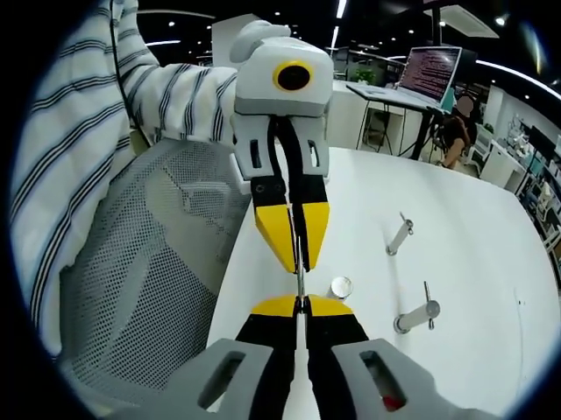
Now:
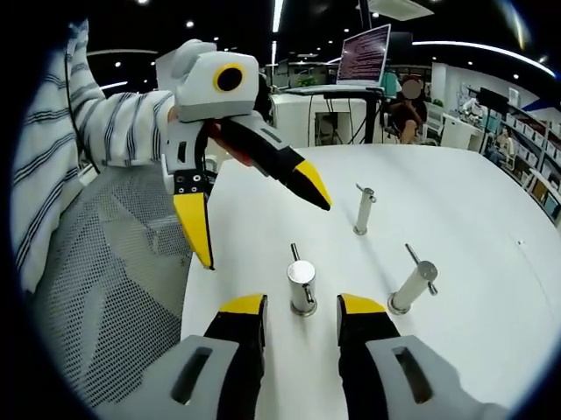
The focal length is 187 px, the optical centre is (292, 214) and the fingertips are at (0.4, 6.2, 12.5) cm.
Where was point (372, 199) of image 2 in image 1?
[409, 231]
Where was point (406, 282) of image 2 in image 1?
[414, 310]
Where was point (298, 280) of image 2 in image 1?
[337, 295]
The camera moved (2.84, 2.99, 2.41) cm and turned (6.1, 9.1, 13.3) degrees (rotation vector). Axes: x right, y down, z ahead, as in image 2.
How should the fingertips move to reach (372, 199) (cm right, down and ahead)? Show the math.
In image 1: (409, 231)
Lens distortion: noticeable, but triangulation still works here
Corrected for the turn = (409, 231) rotated by (-6.1, -9.1, -13.3) degrees = (375, 227)
Disparity in y = 227 - 199 = 28 px
Pixels from centre = 227 - 214 = 13 px
Depth = (focal length * move down - pixels from centre * move ahead) / disparity = (187 * 2.99 - 13 * 2.41) / 28 = (559.13 - 31.33) / 28 = 527.8 / 28 = 18.8 cm
Right of the camera ≈ 8.7 cm
Down from the camera ≈ -1.6 cm
From the fingertips = (right, down, depth) - fingertips = (8.7, -1.6, 18.8) - (0.4, 6.2, 12.5) = (8.3, -7.8, 6.3) cm
Would closing now pinch that exact spot? no
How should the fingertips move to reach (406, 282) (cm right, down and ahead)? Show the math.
In image 1: (414, 310)
Lens distortion: too large to triangulate
Depth by eye ≈ 13.3 cm
Right of the camera ≈ 10.0 cm
Down from the camera ≈ 6.0 cm
From the fingertips = (right, down, depth) - fingertips = (10.0, 6.0, 13.3) - (0.4, 6.2, 12.5) = (9.6, -0.2, 0.8) cm
Would closing now pinch that exact spot? no
